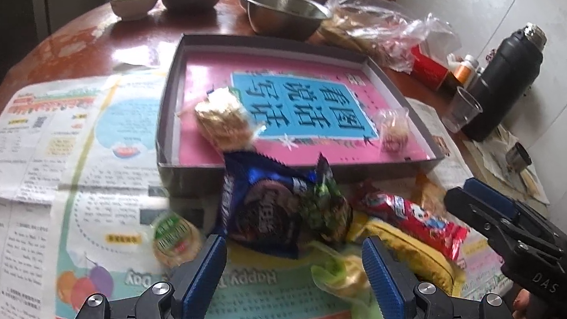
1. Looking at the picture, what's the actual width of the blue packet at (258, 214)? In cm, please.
About 5.2cm.
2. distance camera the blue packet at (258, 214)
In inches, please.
About 6.1in.
